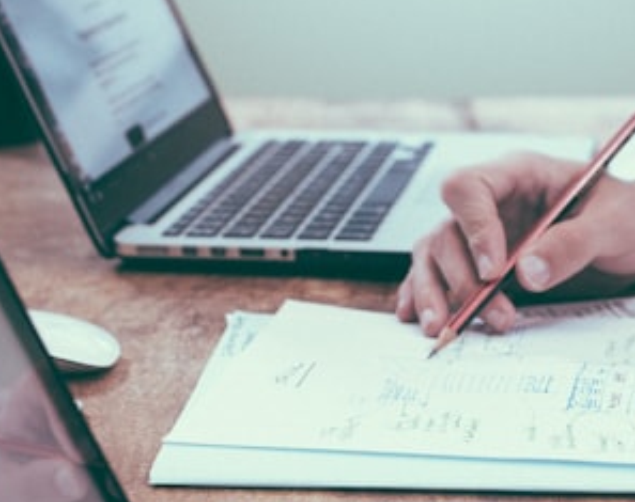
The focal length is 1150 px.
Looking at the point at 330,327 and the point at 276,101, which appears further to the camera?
the point at 276,101

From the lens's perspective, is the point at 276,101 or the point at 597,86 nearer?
the point at 276,101

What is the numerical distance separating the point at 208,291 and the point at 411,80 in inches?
50.8

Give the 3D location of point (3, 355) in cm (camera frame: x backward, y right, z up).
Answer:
(-45, -12, -4)

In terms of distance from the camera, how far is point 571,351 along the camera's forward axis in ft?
2.14

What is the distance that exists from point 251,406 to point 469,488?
5.4 inches

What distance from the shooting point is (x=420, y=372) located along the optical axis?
64 cm

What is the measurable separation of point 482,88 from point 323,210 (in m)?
1.19

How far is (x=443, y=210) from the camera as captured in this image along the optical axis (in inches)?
33.8

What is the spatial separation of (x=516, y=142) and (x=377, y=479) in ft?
1.98

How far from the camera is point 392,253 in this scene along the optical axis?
0.80 meters

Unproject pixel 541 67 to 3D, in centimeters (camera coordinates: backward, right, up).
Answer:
(-200, 39, 32)

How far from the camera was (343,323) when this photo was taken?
28.3 inches

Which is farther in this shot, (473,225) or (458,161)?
(458,161)

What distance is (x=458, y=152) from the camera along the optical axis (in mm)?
1057

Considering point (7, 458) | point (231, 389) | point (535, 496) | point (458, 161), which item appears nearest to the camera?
point (7, 458)

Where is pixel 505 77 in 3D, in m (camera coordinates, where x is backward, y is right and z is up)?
(-2.01, 0.33, 0.30)

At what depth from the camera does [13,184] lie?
42.4 inches

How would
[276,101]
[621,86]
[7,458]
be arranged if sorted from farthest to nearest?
1. [621,86]
2. [276,101]
3. [7,458]

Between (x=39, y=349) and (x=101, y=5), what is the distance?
22.9 inches

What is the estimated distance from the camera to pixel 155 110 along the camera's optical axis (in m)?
1.01

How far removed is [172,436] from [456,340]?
0.61 feet

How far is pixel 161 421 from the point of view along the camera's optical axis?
2.06ft
